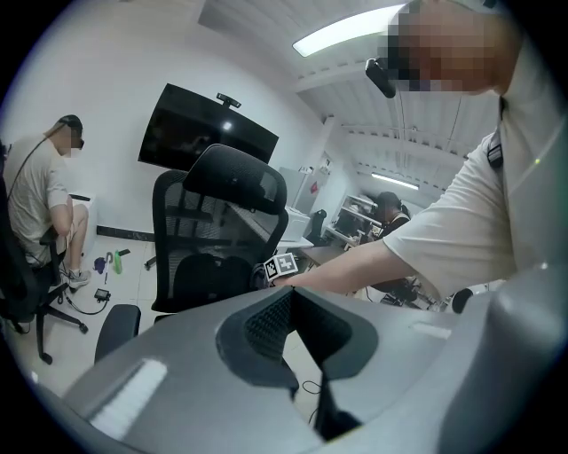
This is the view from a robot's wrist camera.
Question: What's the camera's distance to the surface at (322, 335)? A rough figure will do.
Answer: 71 millimetres

